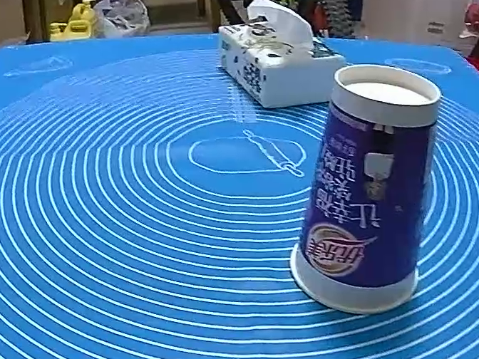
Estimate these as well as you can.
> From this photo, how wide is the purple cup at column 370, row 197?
Something like 6 centimetres.
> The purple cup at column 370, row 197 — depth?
Close to 26 centimetres.
